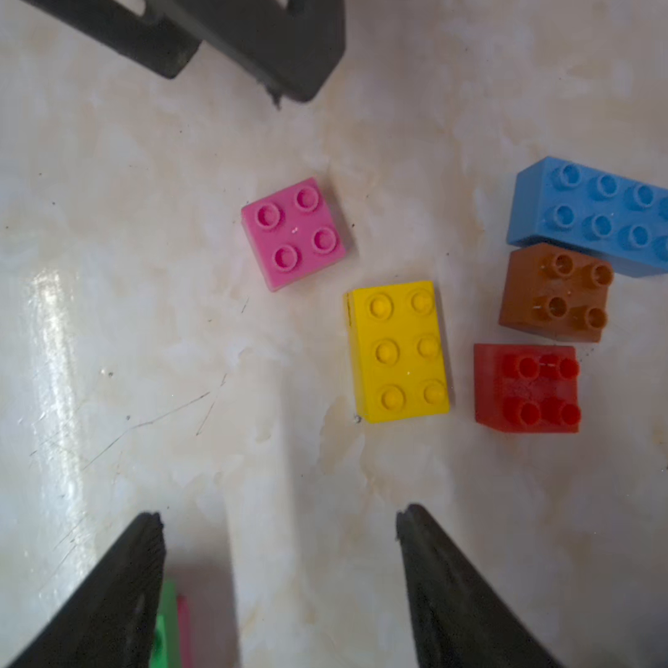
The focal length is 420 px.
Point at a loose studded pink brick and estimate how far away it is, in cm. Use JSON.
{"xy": [293, 233], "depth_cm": 16.0}
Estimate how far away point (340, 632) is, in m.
0.17
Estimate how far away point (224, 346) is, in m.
0.17
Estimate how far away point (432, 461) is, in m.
0.18
